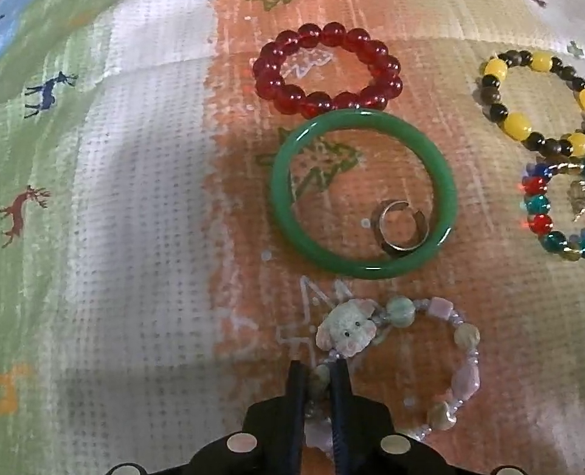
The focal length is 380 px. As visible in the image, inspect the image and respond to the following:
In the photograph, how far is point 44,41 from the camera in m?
0.201

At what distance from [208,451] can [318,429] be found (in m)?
0.049

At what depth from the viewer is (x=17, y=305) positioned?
0.426ft

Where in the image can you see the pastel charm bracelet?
(463, 349)

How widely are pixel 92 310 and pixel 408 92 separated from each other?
16.7 cm

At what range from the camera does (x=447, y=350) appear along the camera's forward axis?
12.0 cm

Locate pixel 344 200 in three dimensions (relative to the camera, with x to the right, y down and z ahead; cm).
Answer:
(2.0, -1.4, 14.3)

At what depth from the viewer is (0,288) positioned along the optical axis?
133 millimetres

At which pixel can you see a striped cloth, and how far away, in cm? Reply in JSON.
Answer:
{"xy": [127, 245], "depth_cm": 13.7}

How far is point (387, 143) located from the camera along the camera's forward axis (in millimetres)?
153

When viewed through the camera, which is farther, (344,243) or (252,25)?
(252,25)

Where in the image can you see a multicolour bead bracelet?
(571,209)

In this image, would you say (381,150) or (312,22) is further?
(312,22)

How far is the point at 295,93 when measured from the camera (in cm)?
15.9

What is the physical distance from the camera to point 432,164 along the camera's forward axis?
147 millimetres

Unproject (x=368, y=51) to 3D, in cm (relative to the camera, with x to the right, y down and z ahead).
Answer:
(3.7, -9.7, 17.3)

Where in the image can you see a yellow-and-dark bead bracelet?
(542, 102)

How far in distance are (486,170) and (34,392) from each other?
0.212 m

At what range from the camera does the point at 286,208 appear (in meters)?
0.138

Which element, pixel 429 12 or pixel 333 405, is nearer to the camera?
pixel 333 405

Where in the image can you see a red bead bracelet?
[325, 70]

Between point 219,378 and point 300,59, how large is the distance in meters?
0.150

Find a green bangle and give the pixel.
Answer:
(362, 194)
